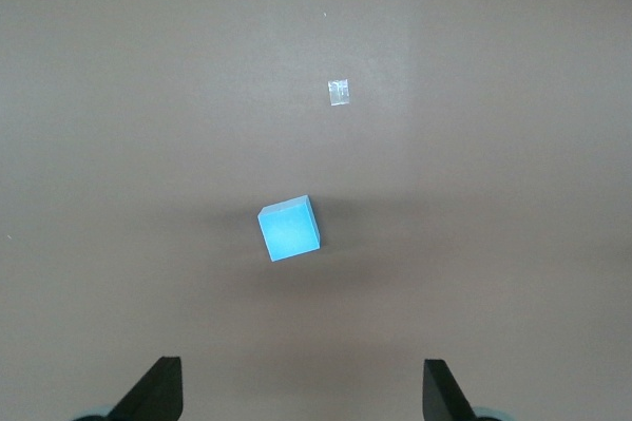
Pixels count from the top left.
**Tell me whether the blue block located at (288, 224) sits left of the fingers.
A) No B) Yes**
B)

**If I want the jaws centered on the blue block located at (288, 224) vertically in the wrist view, how far up or down do I go? No need to be exact.**
2 centimeters up

**Would the blue block located at (288, 224) remain out ahead of the end effector after it moves 77 centimeters forward?
A) Yes B) No**
B)

